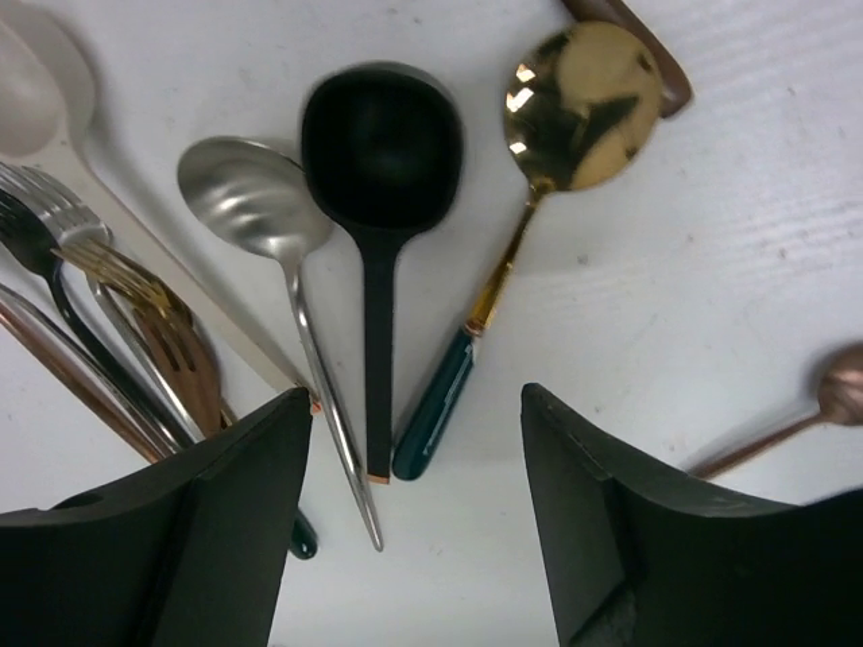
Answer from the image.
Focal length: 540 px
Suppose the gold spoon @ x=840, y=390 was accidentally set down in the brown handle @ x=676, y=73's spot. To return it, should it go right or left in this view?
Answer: right
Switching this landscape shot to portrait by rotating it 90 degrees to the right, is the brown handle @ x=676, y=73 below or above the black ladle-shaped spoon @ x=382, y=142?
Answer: below
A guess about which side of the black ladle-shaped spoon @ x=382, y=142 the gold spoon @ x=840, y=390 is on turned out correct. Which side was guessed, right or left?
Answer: right
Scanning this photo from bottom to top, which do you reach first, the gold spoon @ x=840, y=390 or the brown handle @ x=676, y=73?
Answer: the gold spoon
